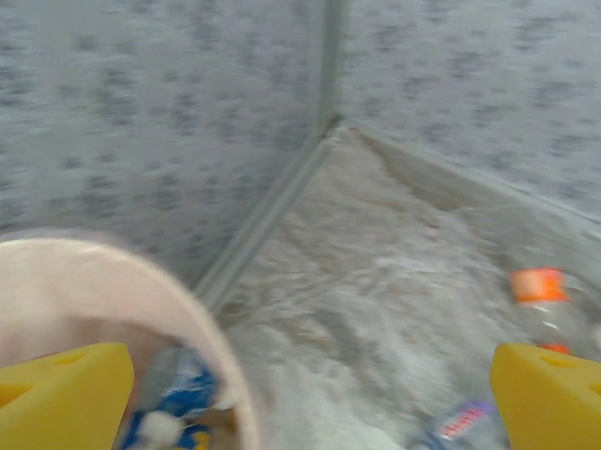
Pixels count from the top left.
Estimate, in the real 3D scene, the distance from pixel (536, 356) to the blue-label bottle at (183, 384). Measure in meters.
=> 0.312
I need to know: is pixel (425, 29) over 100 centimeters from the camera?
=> nope
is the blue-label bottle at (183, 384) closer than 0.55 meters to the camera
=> yep
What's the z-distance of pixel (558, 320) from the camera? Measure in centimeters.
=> 47.1
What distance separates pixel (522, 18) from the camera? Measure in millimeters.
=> 429
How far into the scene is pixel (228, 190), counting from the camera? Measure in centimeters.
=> 52.0
